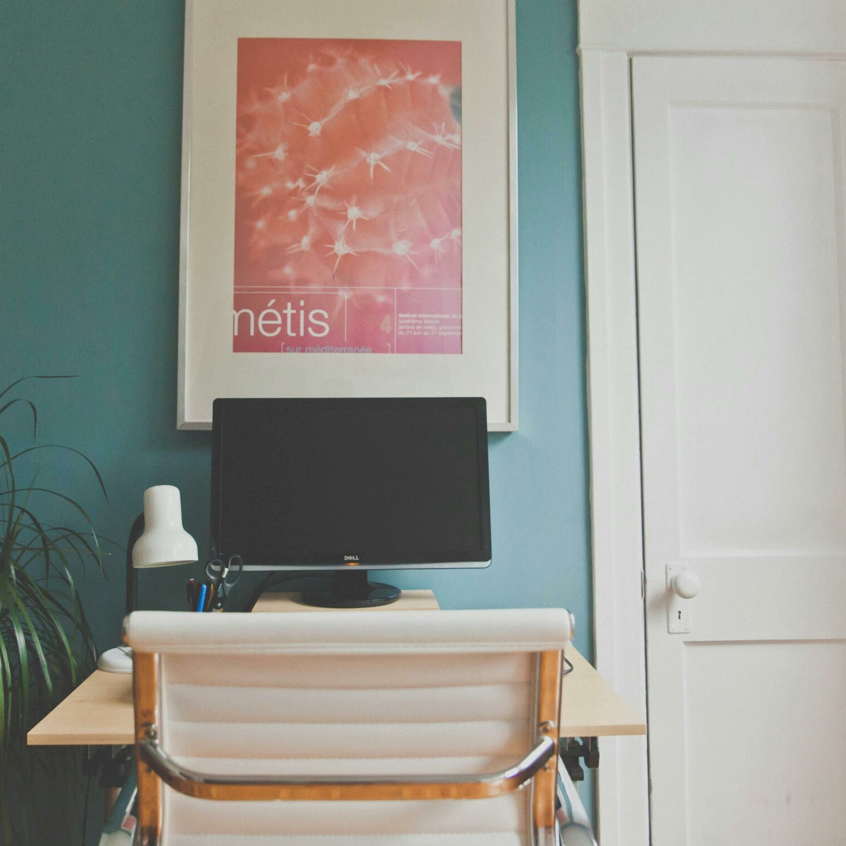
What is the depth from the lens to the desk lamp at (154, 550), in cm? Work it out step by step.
Edges: (175, 486), (130, 673)
True size across the line of sight ≈ 38.8 cm
Size in the image = √((175 - 130)² + (673 - 486)²) = 192 px
Focal length ≈ 800 px
Depth = focal length × true size / size in the image = 800 × 38.8 / 192 = 161.7 cm
